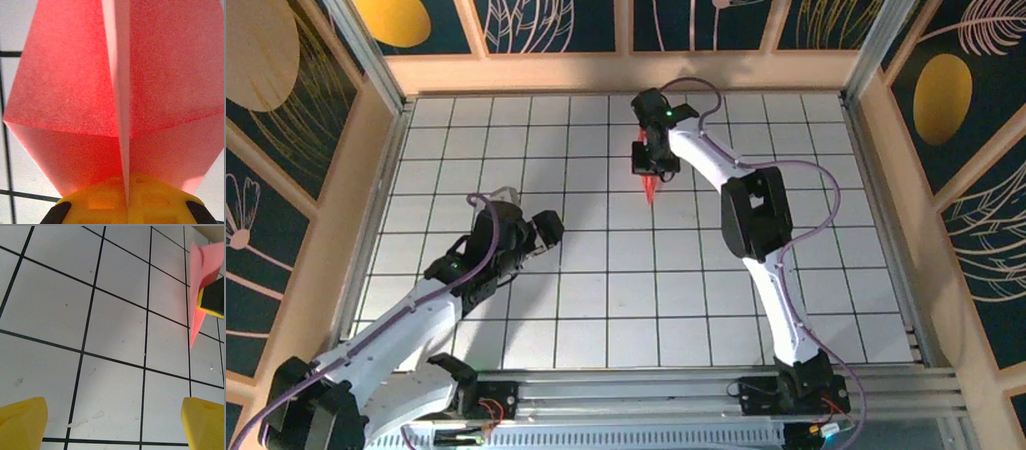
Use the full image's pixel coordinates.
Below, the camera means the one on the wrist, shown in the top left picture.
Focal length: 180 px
Say the depth of the spot at x=54, y=89. Use a full sentence. The distance from the camera to the spot at x=54, y=89 is 6.4cm.
Quick one: the spot at x=18, y=166 nearer the lens than the spot at x=74, y=88? no
Work out how far the spot at x=80, y=88 is from the camera's viewpoint. Use a full sentence. The spot at x=80, y=88 is at a depth of 6.4cm.
How far off is the spot at x=169, y=113 from whoever took this picture? Use a full sentence. Along the camera's viewing axis, the spot at x=169, y=113 is 6.5cm out.
Depth reading at the spot at x=60, y=201? Use a full sentence. Relative to the camera, the spot at x=60, y=201 sits at a depth of 6.7cm.
